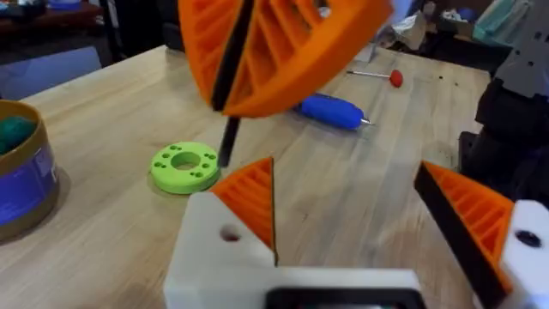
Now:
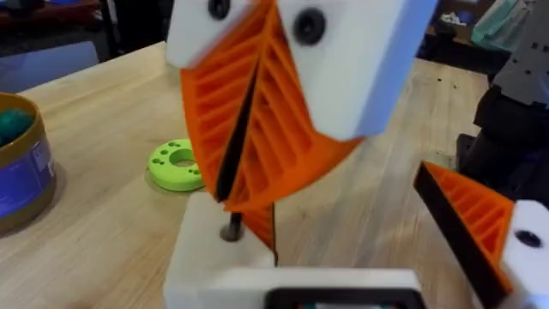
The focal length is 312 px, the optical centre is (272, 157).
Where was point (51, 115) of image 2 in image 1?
[54, 121]
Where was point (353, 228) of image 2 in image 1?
[355, 228]
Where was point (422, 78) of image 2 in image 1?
[423, 76]
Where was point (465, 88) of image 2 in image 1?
[466, 86]
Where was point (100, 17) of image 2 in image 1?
[102, 22]
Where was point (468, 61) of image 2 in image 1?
[470, 58]
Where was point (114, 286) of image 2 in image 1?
[118, 289]
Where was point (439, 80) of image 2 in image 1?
[440, 77]
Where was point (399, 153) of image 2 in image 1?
[400, 152]
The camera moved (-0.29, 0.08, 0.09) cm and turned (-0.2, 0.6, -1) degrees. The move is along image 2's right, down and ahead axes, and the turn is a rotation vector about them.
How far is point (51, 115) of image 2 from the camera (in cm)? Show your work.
In image 1: (54, 121)
Lens distortion: small
Without the rotation = (54, 121) rotated by (0.2, -0.6, 1) degrees = (50, 116)
Parallax in x = 50 − 51 = -1 px, too small to triangulate
Depth by eye ≈ 49.0 cm
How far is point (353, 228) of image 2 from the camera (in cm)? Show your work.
In image 1: (355, 228)
Lens distortion: small
Without the rotation = (355, 228) rotated by (0.2, -0.6, 1) degrees = (350, 228)
Parallax in x = 350 − 353 = -3 px, too small to triangulate
Depth by eye ≈ 36.7 cm
